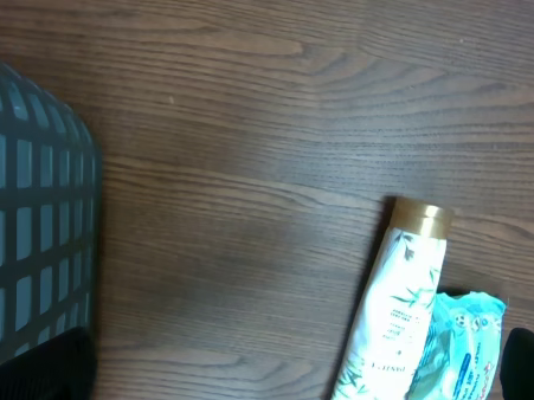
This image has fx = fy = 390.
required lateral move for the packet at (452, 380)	right
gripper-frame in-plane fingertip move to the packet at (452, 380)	right: 138 millimetres / down: 202 millimetres
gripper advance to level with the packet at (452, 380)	162 millimetres
